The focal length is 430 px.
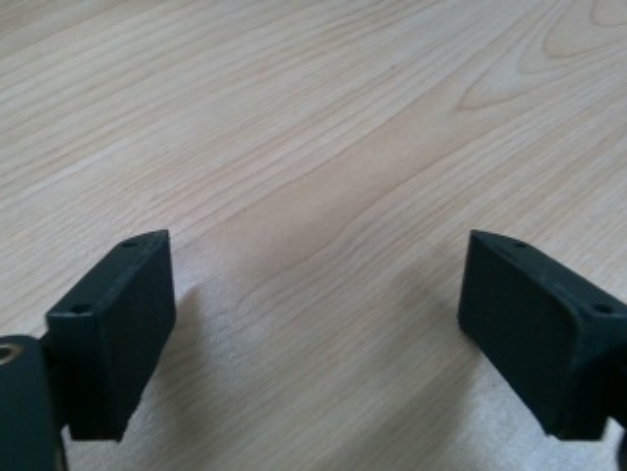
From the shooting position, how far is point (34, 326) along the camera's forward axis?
0.10m

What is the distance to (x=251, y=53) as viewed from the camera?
0.502 ft

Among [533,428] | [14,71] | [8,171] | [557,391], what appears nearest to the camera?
[557,391]

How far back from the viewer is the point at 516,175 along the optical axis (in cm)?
13.4

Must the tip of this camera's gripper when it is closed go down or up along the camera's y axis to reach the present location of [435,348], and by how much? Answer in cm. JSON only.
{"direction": "down", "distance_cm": 1.9}

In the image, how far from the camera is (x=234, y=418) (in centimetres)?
9.2

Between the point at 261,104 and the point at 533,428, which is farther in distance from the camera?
the point at 261,104

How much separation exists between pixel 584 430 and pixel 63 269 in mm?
117

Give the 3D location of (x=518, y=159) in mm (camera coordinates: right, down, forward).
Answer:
(63, -23, 137)

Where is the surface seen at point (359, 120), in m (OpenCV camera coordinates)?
(0.015, -0.037, 0.140)

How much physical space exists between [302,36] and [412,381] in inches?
4.99

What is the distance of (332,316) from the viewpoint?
107mm

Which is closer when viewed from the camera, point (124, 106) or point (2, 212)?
point (2, 212)

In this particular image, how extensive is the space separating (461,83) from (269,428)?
12.7 cm

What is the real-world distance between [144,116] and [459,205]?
10.2 centimetres

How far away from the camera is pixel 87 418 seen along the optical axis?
0.206 ft

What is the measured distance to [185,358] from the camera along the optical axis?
9.9 cm

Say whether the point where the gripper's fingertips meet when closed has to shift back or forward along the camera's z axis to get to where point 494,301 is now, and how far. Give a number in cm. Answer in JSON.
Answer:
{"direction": "back", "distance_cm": 2.9}

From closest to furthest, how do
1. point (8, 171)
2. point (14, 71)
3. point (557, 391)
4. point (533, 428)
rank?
point (557, 391)
point (533, 428)
point (8, 171)
point (14, 71)

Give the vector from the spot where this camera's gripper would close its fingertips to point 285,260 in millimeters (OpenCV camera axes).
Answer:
(-7, -1, 0)

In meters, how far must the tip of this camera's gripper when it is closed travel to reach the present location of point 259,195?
0.03

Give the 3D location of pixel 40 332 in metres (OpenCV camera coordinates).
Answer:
(-0.068, 0.024, 0.100)

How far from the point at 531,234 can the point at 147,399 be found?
11.0 centimetres

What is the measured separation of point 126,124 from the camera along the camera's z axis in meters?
0.13

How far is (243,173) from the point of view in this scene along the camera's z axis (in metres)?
0.13

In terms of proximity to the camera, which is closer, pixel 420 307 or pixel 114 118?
pixel 420 307

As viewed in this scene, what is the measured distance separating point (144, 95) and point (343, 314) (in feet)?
0.32
